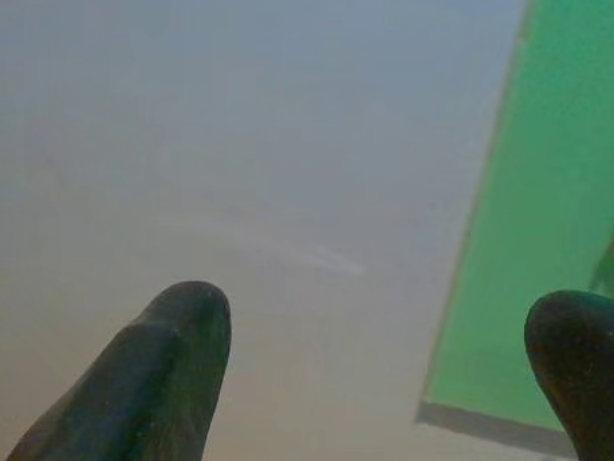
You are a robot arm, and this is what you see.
the spot at (350, 177) distance to camera:
0.29 meters.
the spot at (40, 430) camera distance:
0.06 meters.
the spot at (602, 2) distance from lens:
0.21 meters.
shallower of the spot at (393, 322) and the spot at (557, 274):
The spot at (557, 274).
line length the spot at (350, 177) to the spot at (40, 430):
0.24 meters.
the spot at (144, 450) distance from viewpoint:
0.06 meters.
